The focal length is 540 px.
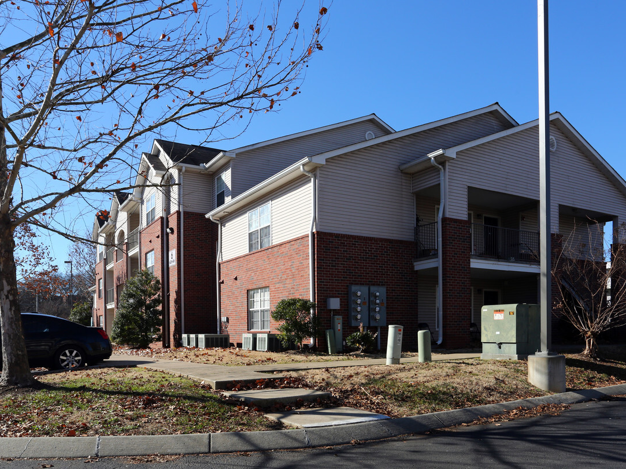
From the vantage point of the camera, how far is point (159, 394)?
27.7 ft

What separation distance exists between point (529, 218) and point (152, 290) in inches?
644

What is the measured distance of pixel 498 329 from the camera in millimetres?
13265

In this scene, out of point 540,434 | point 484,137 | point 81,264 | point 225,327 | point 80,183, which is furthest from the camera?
point 81,264

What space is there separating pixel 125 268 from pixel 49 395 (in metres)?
26.0

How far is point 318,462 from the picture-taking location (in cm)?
595

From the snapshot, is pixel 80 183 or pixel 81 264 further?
pixel 81 264

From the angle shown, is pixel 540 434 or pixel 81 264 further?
pixel 81 264

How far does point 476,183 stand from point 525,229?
209 inches

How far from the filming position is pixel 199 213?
23893 mm

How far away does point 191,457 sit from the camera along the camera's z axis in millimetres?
6193

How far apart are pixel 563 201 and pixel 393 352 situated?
40.7 ft

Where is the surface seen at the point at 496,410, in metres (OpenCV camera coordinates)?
(2.96, 2.85, 8.78)

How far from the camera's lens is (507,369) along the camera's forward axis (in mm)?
11555

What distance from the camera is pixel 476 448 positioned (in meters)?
6.47

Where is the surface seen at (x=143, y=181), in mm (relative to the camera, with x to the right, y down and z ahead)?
(-8783, -2764, 28173)

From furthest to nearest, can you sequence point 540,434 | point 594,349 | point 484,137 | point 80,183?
point 484,137 > point 594,349 > point 80,183 > point 540,434

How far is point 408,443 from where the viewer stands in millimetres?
6843

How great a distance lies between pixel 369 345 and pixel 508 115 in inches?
466

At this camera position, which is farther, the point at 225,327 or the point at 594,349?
the point at 225,327

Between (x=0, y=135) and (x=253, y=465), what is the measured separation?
741 centimetres

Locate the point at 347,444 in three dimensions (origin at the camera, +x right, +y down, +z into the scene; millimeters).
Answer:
(427, 2633, 6823)

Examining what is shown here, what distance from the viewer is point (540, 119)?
10.6 m
